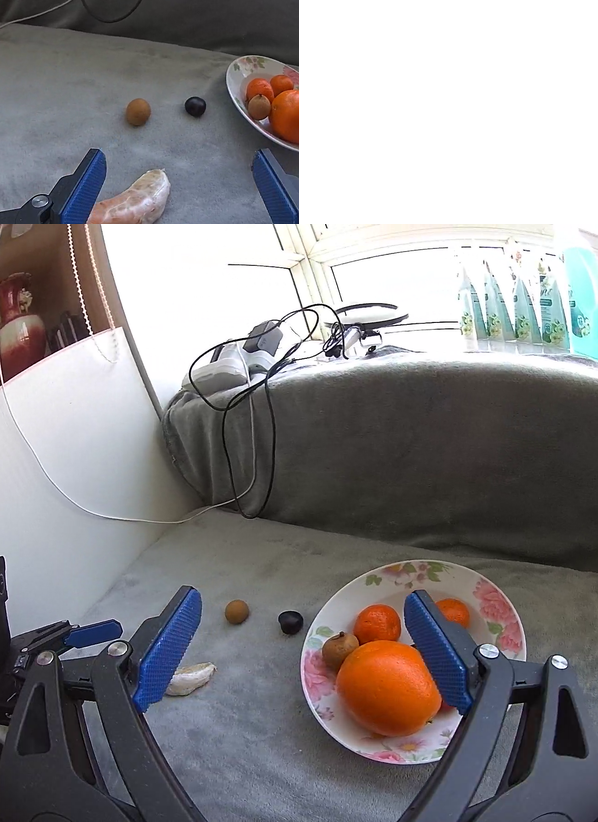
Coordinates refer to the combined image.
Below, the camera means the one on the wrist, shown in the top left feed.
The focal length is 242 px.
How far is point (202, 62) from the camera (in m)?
0.357
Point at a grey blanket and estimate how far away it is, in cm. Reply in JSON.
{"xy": [35, 101], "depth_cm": 22.2}
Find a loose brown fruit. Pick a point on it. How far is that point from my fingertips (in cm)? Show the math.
Where the fingertips would meet: pixel (178, 150), depth ≈ 13.1 cm
Loose brown fruit: pixel (138, 112), depth ≈ 23.7 cm
Ahead = object depth − fingertip depth = 23.7 − 13.1 = 10.6 cm
Right of the fingertips ≈ -4.0 cm
Down from the fingertips ≈ -1.0 cm
Straight-line distance = √(ahead² + right² + down²) = √(10.6² + (-4.0)² + (-1.0)²) = 11.4 cm
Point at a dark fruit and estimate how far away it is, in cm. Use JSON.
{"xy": [195, 107], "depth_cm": 26.7}
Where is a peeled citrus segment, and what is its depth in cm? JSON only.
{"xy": [133, 206], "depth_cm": 15.5}
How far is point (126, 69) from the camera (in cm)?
29.9
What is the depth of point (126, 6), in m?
0.343
